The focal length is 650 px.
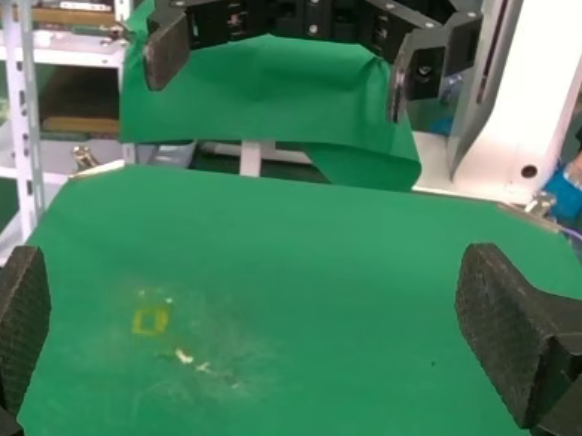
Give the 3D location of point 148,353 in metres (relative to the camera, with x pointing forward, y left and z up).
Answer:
(0.575, 0.130, -0.123)

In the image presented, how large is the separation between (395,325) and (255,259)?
0.164 m

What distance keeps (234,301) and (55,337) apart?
7.06 inches

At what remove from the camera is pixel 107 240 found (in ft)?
2.318

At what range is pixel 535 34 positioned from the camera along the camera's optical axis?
2.068 m

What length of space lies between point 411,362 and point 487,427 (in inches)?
3.37

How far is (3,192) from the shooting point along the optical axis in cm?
223.3

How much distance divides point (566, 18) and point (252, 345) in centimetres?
179.6

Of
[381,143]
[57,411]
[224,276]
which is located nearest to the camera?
[57,411]

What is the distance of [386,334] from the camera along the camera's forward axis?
2.124ft

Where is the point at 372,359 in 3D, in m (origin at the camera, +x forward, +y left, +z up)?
(0.616, -0.074, -0.132)

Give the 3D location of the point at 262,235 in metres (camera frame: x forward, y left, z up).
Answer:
(0.756, 0.035, -0.021)

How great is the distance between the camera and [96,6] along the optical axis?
1597 mm

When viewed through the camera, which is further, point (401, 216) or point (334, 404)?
point (401, 216)

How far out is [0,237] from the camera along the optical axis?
2.015m

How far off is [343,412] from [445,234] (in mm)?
324

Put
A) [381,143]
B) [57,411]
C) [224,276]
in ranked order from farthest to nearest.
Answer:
[381,143] → [224,276] → [57,411]

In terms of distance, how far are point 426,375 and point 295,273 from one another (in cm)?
17.4

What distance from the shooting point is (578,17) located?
2.015 m

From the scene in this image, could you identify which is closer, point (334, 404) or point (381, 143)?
point (334, 404)

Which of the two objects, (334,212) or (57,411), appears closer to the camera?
(57,411)

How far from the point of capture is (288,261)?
0.720m

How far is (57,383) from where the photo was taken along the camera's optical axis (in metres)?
0.528
